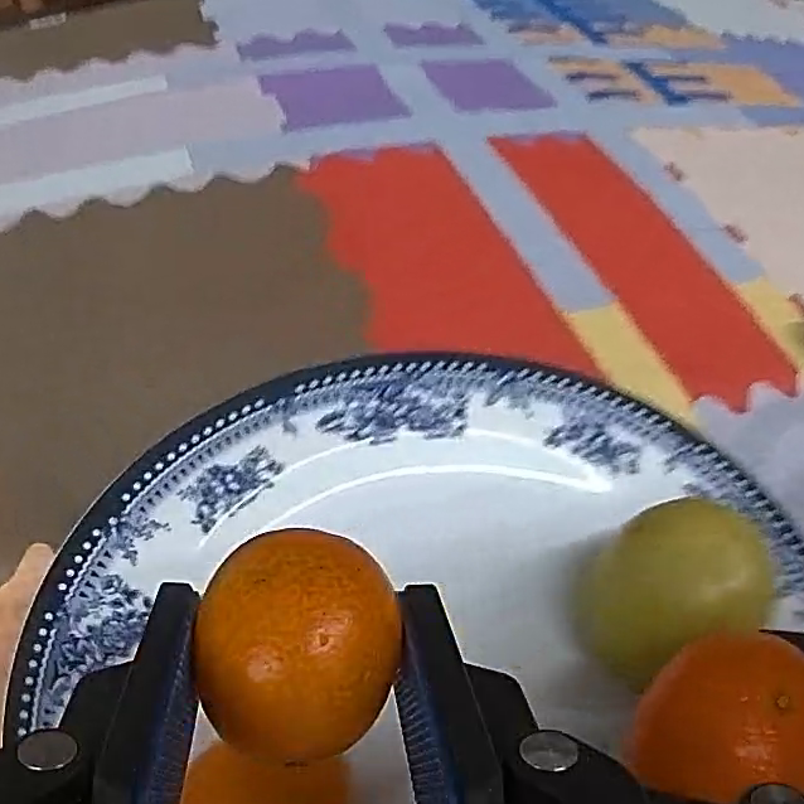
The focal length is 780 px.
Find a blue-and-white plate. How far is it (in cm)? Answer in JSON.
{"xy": [476, 478], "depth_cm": 21.5}
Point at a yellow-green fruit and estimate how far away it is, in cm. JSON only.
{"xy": [686, 568], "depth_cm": 15.4}
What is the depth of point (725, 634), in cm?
12.2
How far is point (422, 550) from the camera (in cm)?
20.2
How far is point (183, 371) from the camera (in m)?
0.25
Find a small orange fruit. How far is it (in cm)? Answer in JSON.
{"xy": [301, 625], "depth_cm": 9.8}
